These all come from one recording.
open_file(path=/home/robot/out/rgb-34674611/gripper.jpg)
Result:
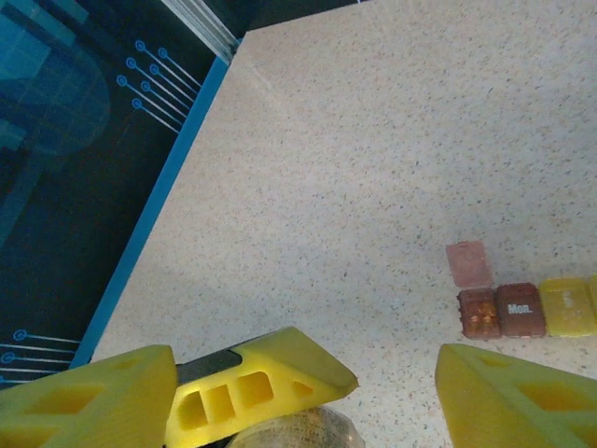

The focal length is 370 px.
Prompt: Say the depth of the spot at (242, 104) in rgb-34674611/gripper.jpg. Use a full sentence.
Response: From the lens, the spot at (242, 104) in rgb-34674611/gripper.jpg is about 62.3 cm away.

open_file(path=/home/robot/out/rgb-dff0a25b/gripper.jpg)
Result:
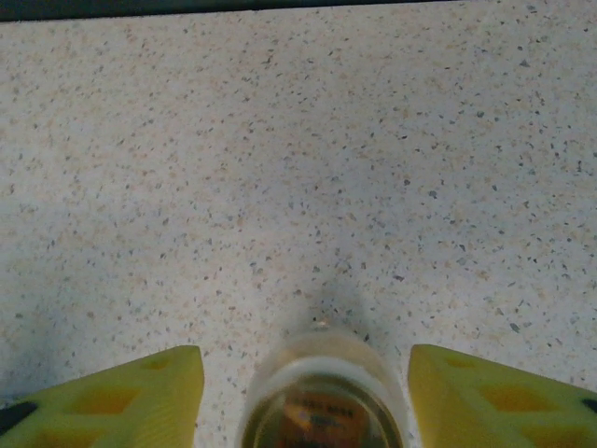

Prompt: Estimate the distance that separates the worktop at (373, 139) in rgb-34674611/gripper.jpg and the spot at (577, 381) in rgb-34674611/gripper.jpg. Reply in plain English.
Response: Straight-line distance, the worktop at (373, 139) in rgb-34674611/gripper.jpg to the spot at (577, 381) in rgb-34674611/gripper.jpg: 39.2 cm.

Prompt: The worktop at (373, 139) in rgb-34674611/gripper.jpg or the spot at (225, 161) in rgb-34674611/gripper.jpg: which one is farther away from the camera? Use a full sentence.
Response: Comparing how far the worktop at (373, 139) in rgb-34674611/gripper.jpg and the spot at (225, 161) in rgb-34674611/gripper.jpg are from the camera, the farther is the spot at (225, 161) in rgb-34674611/gripper.jpg.

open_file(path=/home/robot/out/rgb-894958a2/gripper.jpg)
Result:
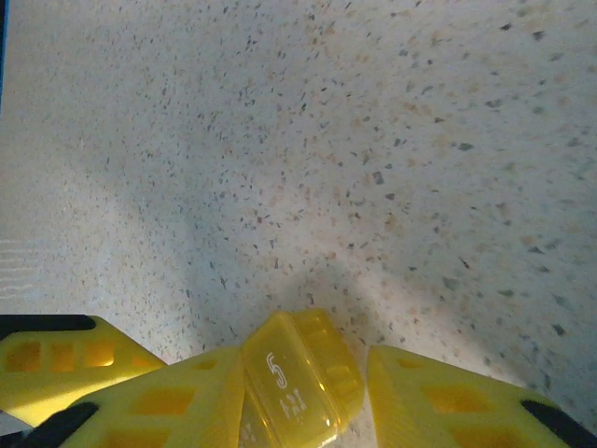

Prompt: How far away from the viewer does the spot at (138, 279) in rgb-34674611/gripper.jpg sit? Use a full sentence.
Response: The estimated depth of the spot at (138, 279) in rgb-34674611/gripper.jpg from the camera is 59.7 cm.

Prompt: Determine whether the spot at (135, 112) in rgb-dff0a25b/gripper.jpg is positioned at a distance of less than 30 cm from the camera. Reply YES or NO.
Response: YES

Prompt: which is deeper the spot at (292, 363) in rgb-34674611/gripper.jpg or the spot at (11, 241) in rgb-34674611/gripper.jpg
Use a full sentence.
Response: Comparing how far the spot at (292, 363) in rgb-34674611/gripper.jpg and the spot at (11, 241) in rgb-34674611/gripper.jpg are from the camera, the farther is the spot at (11, 241) in rgb-34674611/gripper.jpg.

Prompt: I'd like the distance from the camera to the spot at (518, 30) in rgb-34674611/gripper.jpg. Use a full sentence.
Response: The range from the camera to the spot at (518, 30) in rgb-34674611/gripper.jpg is 38.3 cm.

